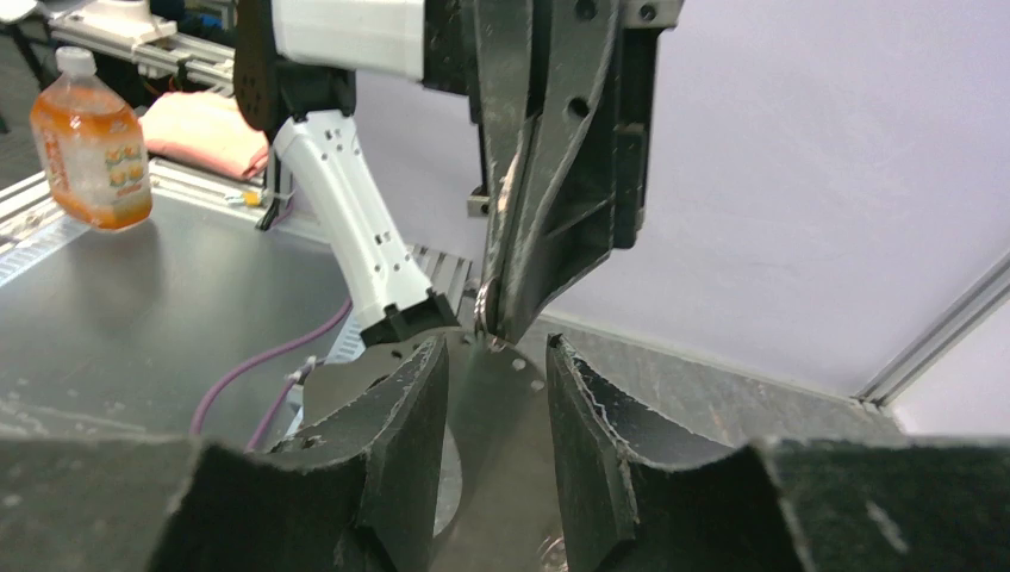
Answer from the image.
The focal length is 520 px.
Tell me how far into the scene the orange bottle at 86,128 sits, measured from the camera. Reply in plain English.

The camera is separated from the orange bottle at 86,128 by 22 in.

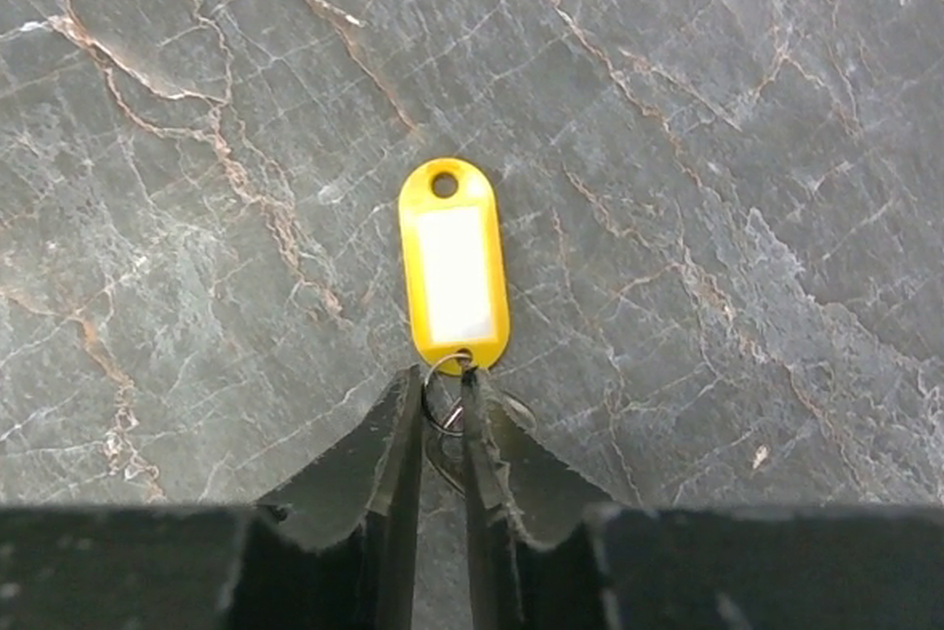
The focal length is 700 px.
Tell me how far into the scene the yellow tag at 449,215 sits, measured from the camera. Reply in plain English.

The camera is separated from the yellow tag at 449,215 by 6 in.

